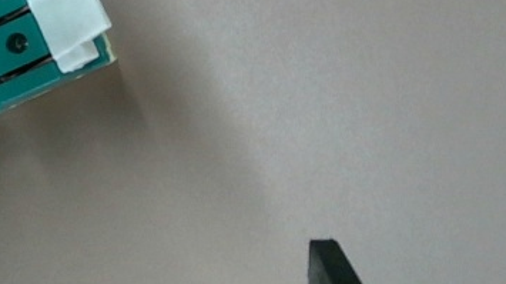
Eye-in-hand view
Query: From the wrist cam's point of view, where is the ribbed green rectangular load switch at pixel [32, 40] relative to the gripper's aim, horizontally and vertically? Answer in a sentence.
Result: For a straight-on approach to the ribbed green rectangular load switch, shift the end effector 5.0 centimeters to the left and 6.0 centimeters up.
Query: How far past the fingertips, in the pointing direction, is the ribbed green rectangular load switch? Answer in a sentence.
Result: In the pointing direction, the distance still to close between the jaws and the ribbed green rectangular load switch is 7.0 centimeters.
